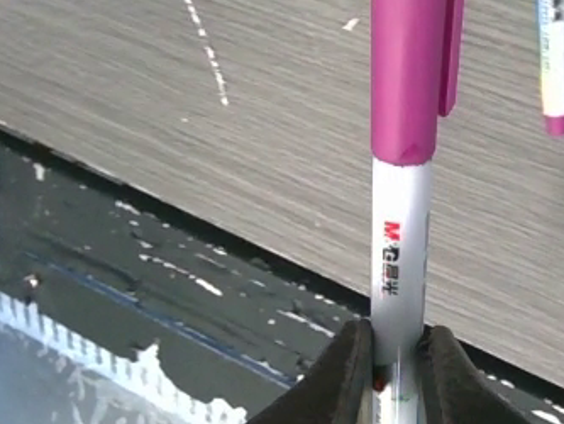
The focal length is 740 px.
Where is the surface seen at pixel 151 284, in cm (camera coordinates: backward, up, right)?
(-40.2, -3.8, -6.7)

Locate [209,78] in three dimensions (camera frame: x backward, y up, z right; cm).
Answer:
(-32.4, 5.6, -2.9)

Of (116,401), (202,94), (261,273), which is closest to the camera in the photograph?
(202,94)

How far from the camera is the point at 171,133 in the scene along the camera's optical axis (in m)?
0.349

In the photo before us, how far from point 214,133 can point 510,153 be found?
0.443 ft

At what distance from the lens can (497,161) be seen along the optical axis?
0.874ft

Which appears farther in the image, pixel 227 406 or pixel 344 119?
pixel 227 406

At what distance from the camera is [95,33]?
13.72 inches

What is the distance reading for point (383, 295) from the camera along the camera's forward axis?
130 mm

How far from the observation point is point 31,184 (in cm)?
41.7

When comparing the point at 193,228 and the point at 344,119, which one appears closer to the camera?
the point at 344,119

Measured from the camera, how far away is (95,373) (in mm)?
458

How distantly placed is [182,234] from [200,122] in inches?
2.48

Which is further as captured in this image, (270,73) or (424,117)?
(270,73)

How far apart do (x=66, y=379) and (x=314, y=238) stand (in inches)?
8.95

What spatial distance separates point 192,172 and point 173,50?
0.056 m

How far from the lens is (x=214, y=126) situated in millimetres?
334

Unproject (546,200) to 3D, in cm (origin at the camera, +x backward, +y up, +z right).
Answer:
(-26.1, 0.4, 9.8)

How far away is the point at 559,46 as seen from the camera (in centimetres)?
22.8

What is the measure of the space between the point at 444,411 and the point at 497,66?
18.7 cm

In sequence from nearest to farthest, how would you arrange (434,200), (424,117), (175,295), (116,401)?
(424,117) < (434,200) < (175,295) < (116,401)

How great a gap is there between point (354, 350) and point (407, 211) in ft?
0.080

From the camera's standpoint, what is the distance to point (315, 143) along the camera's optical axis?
12.12 inches
